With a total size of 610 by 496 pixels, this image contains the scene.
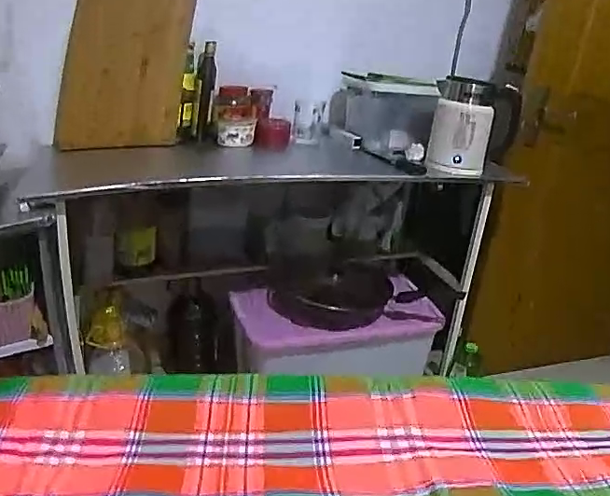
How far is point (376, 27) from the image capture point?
161.7cm

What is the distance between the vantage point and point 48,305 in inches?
44.74

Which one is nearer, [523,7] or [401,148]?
[401,148]

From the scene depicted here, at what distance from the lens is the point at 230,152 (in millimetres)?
1417

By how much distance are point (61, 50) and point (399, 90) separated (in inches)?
35.43

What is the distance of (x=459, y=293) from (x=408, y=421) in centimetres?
110.0

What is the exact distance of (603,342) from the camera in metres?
2.013

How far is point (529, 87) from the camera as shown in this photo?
4.762 feet

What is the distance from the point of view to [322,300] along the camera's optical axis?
1459mm

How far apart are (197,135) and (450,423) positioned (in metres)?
1.211

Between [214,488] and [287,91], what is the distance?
1.358 metres

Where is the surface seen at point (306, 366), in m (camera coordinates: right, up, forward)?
(0.003, -0.289, 1.390)

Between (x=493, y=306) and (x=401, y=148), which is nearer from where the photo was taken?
(x=401, y=148)

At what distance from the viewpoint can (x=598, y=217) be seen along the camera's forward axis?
5.631ft

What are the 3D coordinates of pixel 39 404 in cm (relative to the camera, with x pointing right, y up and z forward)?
(-26.3, -12.5, 50.2)

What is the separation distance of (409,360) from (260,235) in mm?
547

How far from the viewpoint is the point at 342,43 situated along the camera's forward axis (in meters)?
1.609

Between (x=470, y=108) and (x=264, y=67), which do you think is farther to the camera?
(x=264, y=67)

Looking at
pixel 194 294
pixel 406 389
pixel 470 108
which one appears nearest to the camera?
pixel 406 389

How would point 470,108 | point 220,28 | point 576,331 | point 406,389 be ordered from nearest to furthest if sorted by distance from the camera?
point 406,389 → point 470,108 → point 220,28 → point 576,331

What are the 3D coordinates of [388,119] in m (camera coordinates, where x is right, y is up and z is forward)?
(0.204, 0.351, 1.526)

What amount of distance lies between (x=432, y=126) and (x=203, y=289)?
751mm

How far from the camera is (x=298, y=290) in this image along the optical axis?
1496 millimetres
